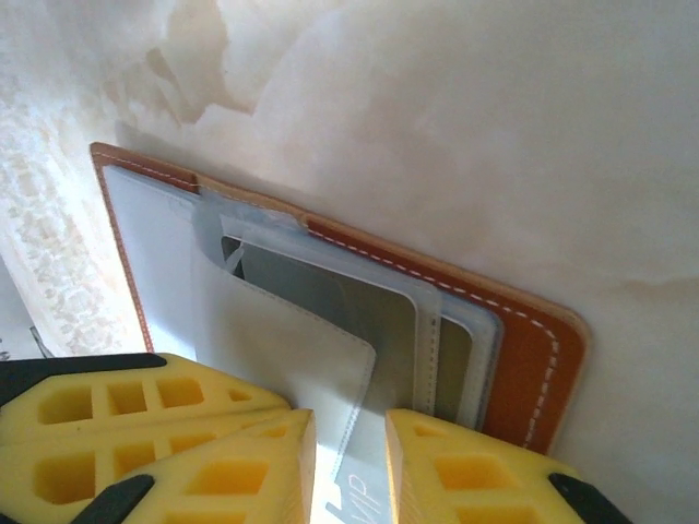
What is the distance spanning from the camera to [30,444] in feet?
0.271

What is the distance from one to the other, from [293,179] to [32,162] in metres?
0.227

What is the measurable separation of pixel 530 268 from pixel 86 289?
287mm

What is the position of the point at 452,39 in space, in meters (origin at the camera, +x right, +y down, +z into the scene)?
(0.015, -0.032, 0.061)

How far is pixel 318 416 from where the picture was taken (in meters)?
0.112

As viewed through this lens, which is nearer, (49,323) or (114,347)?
(114,347)

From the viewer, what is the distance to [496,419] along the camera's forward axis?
0.078 meters

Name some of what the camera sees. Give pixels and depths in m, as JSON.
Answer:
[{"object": "credit card", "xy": [353, 493], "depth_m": 0.118}]

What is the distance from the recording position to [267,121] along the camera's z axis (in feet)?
0.310

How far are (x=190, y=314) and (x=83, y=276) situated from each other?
0.165m

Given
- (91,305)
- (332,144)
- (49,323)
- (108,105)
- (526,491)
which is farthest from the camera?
(49,323)

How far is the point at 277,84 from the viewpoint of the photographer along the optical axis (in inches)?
3.46

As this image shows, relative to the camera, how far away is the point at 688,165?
49 mm

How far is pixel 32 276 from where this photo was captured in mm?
406

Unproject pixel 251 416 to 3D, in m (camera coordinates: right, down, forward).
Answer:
(-0.024, 0.037, 0.105)

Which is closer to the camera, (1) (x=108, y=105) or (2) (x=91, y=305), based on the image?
(1) (x=108, y=105)

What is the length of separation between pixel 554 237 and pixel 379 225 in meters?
0.033

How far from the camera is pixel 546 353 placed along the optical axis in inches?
2.63
